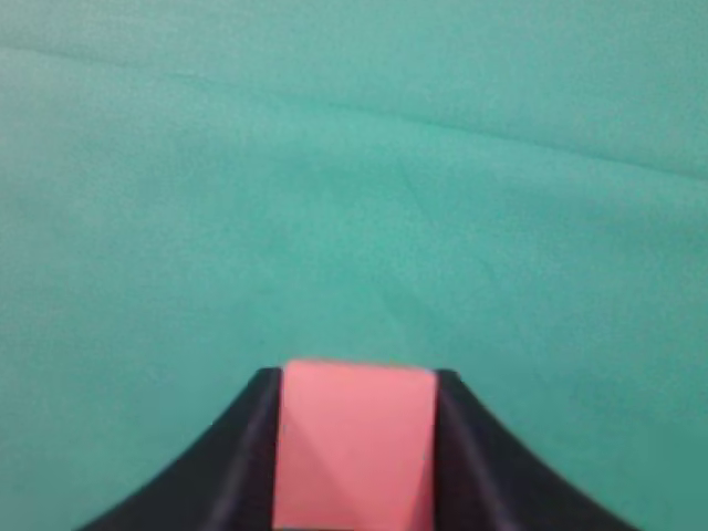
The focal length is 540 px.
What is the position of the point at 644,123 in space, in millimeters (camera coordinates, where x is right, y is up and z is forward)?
(81, 34, 154)

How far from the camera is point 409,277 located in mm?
148

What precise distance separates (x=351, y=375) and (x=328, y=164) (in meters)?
0.069

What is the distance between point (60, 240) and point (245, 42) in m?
0.077

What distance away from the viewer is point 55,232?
5.93 inches

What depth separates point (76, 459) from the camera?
140 millimetres

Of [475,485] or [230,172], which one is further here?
[230,172]

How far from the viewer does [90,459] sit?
0.458ft

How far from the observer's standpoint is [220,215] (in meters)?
0.152

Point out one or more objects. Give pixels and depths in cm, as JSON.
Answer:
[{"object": "cube block", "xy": [354, 448], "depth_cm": 10.0}]

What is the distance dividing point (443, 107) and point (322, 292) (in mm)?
64

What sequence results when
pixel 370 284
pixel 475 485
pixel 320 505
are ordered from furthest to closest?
pixel 370 284 → pixel 320 505 → pixel 475 485

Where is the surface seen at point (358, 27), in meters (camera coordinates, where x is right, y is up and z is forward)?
(0.001, 0.065, 0.162)

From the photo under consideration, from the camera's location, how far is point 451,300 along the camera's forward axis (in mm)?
146

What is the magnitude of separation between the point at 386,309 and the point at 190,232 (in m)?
0.058

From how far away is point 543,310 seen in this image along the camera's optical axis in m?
0.145

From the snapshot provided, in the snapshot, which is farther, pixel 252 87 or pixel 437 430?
pixel 252 87

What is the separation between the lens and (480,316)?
0.145 m
